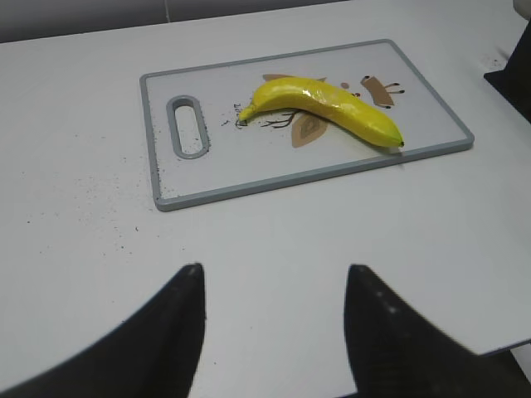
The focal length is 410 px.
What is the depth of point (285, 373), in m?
0.302
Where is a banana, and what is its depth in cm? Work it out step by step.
Pixel: (330, 103)
Opposite edges: (253, 95), (392, 121)
Size in the image = √((392 - 253)² + (121 - 95)²) = 141 px
True size ≈ 15.6 cm
Depth = focal length · true size / size in the image = 410 · 15.6 / 141 = 45.4 cm
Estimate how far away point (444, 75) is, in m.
0.527
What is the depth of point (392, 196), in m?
0.406
